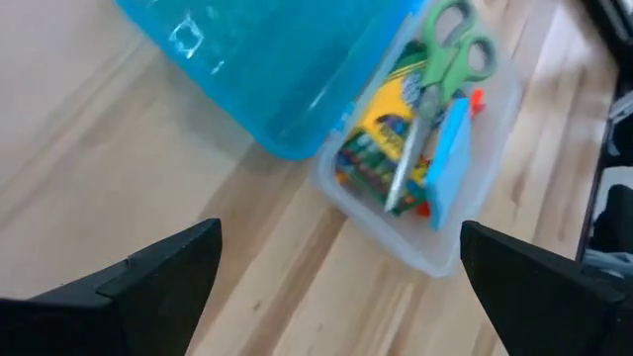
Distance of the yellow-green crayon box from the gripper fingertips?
~4.6 in.
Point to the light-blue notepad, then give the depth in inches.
(450, 153), 8.6 in
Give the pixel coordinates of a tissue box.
I can't tell, because I don't see any tissue box.
